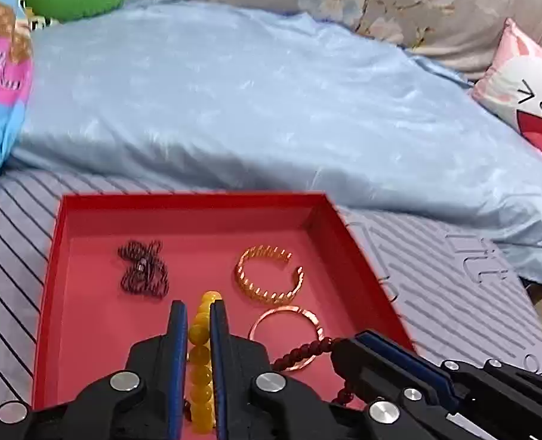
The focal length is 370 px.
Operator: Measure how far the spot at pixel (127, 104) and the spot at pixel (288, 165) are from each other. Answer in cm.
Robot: 21.2 centimeters
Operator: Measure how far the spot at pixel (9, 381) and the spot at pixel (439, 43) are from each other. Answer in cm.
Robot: 133.5 centimeters
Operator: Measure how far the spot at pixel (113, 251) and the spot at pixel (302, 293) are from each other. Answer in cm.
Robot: 16.4 centimeters
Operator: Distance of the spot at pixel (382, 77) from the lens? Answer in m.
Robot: 0.802 meters
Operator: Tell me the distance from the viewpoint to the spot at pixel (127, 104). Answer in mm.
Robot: 414 millimeters
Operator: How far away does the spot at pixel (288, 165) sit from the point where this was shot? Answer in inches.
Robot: 16.0 inches
